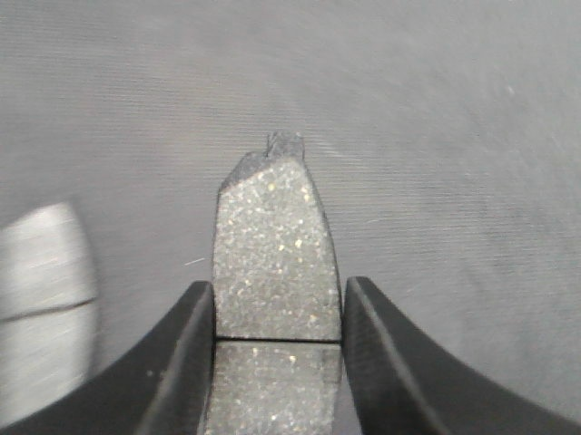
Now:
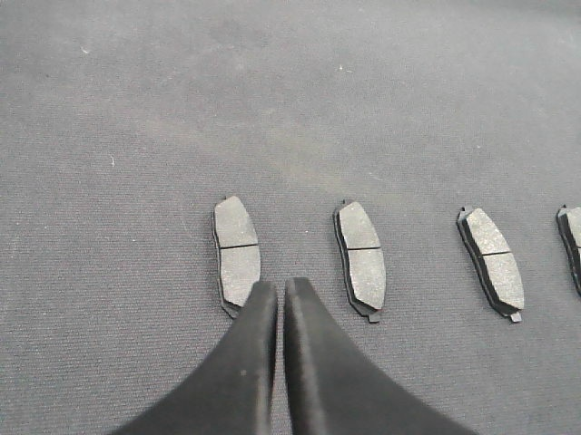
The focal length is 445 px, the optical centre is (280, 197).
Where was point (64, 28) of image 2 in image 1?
out of view
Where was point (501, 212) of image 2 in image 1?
[532, 209]
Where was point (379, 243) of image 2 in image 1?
hidden
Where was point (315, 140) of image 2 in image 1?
[233, 82]
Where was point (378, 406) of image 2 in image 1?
on the gripper
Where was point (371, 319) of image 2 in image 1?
hidden
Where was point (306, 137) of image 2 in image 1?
[218, 76]
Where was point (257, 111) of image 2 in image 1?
[132, 23]
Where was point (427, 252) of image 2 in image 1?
[402, 286]
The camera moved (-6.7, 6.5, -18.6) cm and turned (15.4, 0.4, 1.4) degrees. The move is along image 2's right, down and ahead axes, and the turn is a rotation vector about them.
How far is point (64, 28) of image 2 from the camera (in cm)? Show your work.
Same point in image 1: out of view, so can't triangulate
Depth ≈ 47.9 cm
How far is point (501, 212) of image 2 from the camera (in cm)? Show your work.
Same point in image 1: (532, 209)
Lens distortion: small
Without the rotation = (532, 209) rotated by (-15.4, -0.4, -1.4) degrees = (540, 326)
Shift in y = 326 − 212 = 114 px
Pixels from centre = 326 − 197 = 129 px
Depth = (focal length × move down − pixels from centre × move ahead) ÷ shift = (445 × 6.5 − 129 × (-18.6)) ÷ 114 = (2892.5 − (-2399.4)) ÷ 114 = 5291.9 ÷ 114 = 46.4 cm
